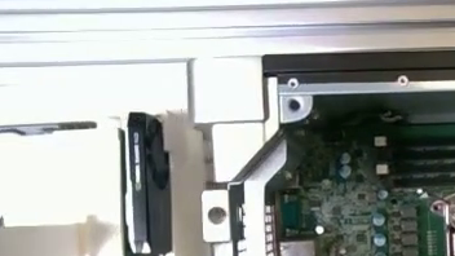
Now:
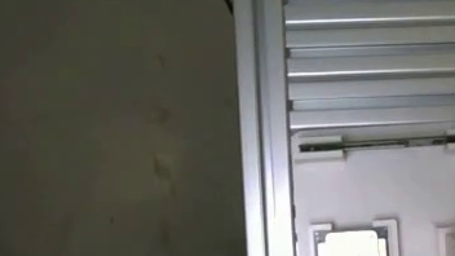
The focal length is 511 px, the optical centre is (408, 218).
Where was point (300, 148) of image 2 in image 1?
out of view
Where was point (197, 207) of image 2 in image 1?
hidden
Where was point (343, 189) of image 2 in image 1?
out of view
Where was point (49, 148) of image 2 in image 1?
out of view
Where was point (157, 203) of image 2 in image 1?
hidden
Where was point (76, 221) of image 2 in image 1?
out of view
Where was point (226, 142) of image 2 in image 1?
hidden
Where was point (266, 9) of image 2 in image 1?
out of view
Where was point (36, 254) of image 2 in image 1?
out of view
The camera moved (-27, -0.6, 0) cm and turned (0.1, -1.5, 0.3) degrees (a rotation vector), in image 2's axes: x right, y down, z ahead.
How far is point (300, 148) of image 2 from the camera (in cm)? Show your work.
Same point in image 1: out of view, so can't triangulate
Estimated depth ≈ 35.6 cm
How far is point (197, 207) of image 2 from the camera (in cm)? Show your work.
Same point in image 1: hidden, so can't triangulate
Estimated depth ≈ 122.9 cm
